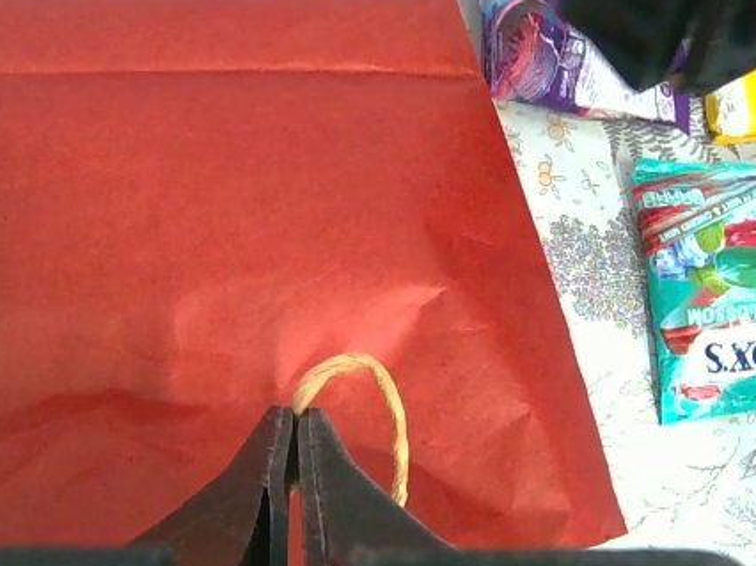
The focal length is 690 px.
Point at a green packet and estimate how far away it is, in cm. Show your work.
Pixel: (740, 332)
Opposite edges: (721, 165), (752, 409)
Span in pixels = sqrt((752 - 721)^2 + (409 - 165)^2) = 246 px
True span: about 17.1 cm
Depth = focal length * true span / span in pixels = 690 * 17.1 / 246 = 48.0 cm
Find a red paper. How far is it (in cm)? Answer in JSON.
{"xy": [59, 233], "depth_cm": 24.6}
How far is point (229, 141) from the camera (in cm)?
27.0
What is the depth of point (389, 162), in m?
0.286
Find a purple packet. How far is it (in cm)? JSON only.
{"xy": [540, 61], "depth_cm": 44.8}
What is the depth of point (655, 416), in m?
0.457
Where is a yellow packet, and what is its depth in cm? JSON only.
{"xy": [744, 110], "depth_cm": 48.8}
